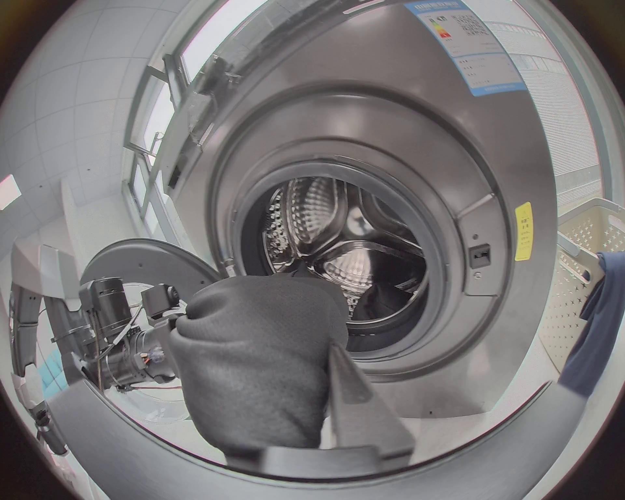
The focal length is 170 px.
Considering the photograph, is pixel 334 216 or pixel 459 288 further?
pixel 334 216

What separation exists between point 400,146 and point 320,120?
3.08 inches

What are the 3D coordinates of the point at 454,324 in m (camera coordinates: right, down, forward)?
(0.172, 0.092, 0.156)

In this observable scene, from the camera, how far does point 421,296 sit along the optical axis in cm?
22.4

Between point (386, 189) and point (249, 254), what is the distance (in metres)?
0.25

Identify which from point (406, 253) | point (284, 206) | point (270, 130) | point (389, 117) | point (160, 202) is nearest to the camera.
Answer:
point (389, 117)

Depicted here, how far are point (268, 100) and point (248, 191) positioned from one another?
11.3 cm

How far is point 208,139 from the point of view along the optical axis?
19.2cm

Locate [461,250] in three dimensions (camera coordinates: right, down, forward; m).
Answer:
(0.141, 0.001, 0.129)

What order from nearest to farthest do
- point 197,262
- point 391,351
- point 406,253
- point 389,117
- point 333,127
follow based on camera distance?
point 389,117, point 333,127, point 391,351, point 197,262, point 406,253

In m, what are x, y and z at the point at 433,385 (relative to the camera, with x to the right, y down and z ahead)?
(0.210, 0.238, 0.201)

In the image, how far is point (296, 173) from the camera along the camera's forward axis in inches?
6.62

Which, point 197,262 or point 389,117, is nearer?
point 389,117

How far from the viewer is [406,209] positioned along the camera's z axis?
137 mm

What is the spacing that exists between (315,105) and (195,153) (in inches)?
8.24

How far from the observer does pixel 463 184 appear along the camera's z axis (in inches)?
4.19

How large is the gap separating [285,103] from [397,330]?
13.16 inches

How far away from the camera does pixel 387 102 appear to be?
0.341ft

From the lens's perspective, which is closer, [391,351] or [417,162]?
[417,162]

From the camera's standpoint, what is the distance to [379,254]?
470mm

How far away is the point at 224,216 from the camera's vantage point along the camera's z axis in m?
0.26

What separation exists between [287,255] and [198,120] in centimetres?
46.6

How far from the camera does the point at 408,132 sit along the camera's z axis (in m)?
0.11
